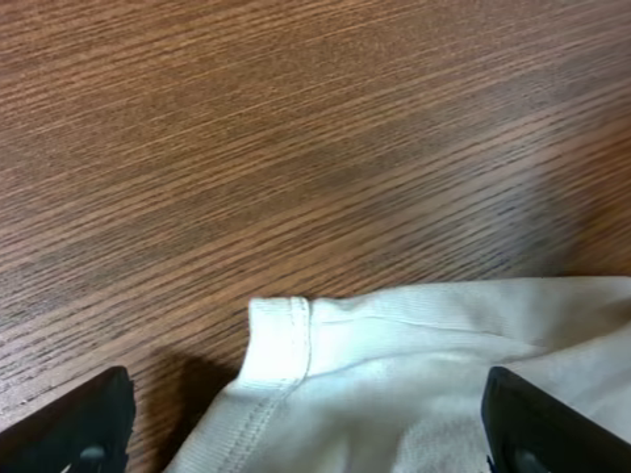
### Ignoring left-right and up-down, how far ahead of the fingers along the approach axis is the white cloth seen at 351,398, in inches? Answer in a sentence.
The remaining forward travel before the fingers are even with the white cloth seen at 351,398 is 0.5 inches.

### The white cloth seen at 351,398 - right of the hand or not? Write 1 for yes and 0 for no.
1

